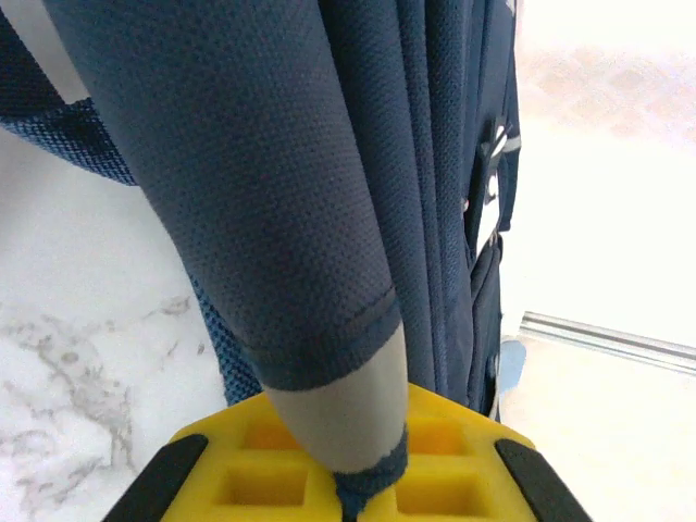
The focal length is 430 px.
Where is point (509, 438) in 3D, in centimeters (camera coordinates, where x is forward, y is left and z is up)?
(6.4, -2.5, -2.7)

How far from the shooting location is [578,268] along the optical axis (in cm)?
67.8

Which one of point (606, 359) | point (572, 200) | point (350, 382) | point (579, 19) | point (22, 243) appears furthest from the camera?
point (606, 359)

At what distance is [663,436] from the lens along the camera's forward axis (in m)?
0.662

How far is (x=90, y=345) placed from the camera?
0.157 metres

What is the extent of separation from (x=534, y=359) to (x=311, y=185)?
2.856 ft

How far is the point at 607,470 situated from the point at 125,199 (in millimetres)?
788

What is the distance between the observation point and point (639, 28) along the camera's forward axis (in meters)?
0.385

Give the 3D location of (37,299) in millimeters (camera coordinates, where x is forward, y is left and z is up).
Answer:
(140, 103, -13)

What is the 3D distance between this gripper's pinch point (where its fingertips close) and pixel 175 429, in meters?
0.136

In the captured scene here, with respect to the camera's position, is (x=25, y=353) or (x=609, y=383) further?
(x=609, y=383)

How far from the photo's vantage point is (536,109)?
49.8 cm

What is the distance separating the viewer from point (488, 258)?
0.312 meters

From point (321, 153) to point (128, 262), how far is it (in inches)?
5.56

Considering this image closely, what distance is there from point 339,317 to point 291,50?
30 millimetres

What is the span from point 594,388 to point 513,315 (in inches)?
7.54

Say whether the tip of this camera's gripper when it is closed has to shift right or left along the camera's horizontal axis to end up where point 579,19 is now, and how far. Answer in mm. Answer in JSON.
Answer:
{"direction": "right", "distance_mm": 222}

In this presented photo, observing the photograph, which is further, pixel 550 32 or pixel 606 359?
pixel 606 359

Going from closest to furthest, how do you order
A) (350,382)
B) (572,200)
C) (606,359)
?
(350,382) → (572,200) → (606,359)

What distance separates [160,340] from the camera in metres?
0.180

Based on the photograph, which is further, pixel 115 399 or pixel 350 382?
pixel 115 399

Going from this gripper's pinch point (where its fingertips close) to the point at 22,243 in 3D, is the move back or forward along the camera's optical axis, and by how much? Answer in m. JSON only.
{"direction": "forward", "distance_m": 0.038}

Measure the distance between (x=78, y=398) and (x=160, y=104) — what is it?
0.155 metres

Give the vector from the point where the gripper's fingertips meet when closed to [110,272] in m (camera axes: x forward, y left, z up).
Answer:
(0.063, 0.089, 0.025)

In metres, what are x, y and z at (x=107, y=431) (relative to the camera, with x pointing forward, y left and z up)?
(0.167, 0.095, -0.068)

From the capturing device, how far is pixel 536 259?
71.0cm

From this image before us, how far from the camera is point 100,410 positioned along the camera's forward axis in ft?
0.536
